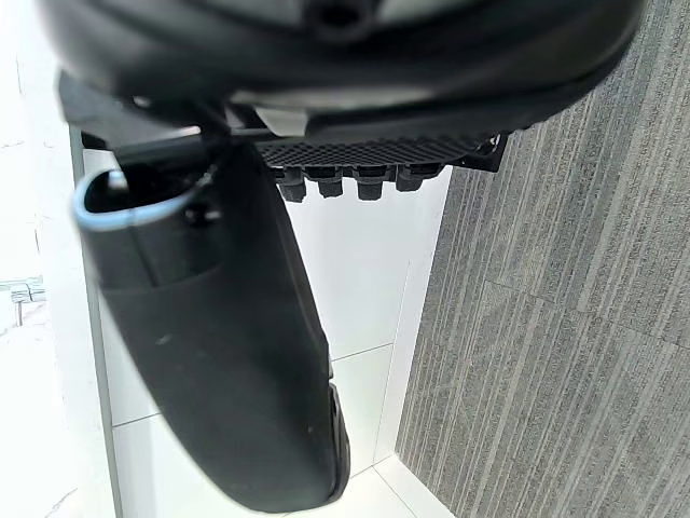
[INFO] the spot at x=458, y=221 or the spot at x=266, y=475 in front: the spot at x=266, y=475
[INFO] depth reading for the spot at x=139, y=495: 54.7 centimeters
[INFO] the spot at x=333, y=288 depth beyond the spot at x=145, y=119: 63.9 centimeters
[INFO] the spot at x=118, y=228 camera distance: 4.6 centimeters
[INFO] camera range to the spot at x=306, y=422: 6.6 centimeters
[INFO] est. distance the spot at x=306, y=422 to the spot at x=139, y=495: 69.6 centimeters
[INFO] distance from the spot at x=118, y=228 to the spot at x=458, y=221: 82.1 centimeters
